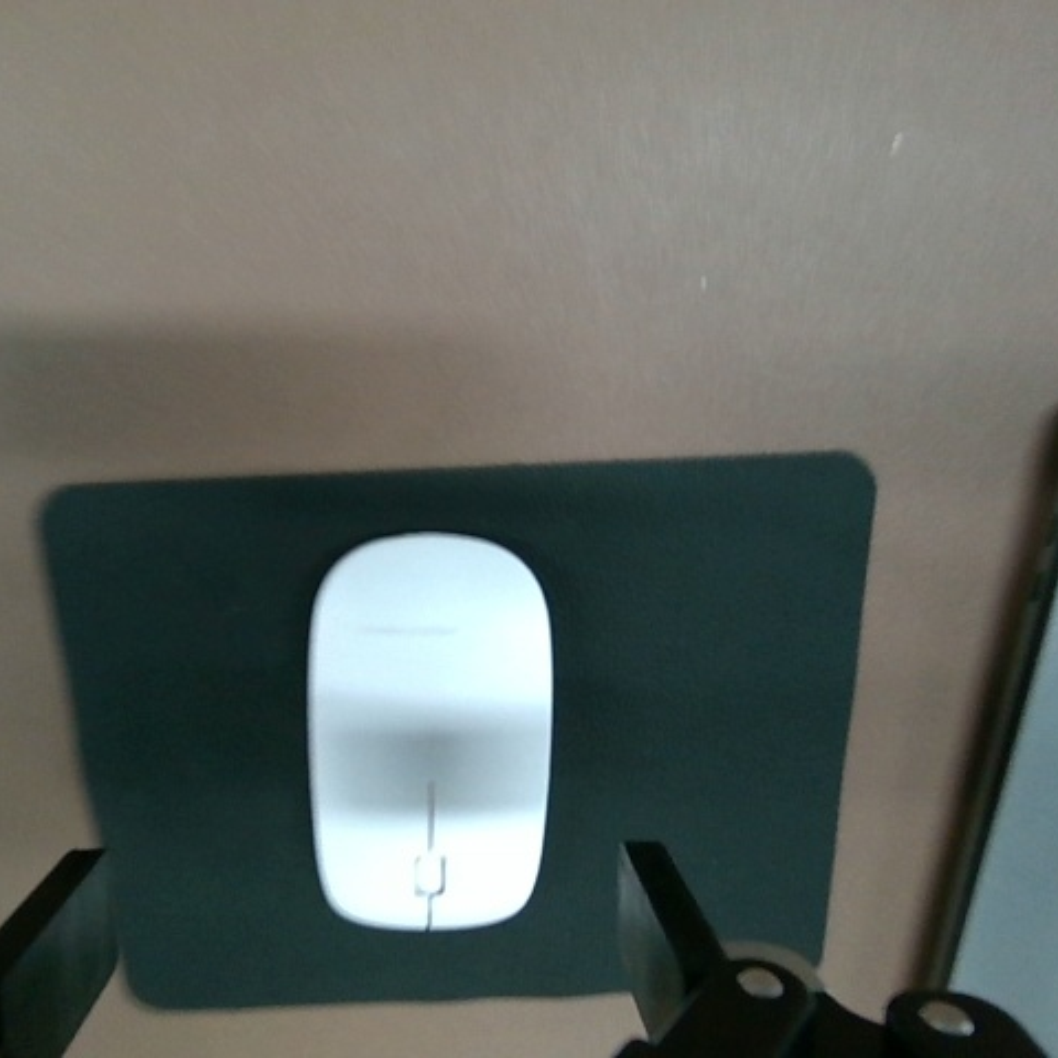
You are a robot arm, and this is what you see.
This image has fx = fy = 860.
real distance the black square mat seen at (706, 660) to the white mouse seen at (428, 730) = 3 inches
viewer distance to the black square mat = 9 inches
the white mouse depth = 8 inches
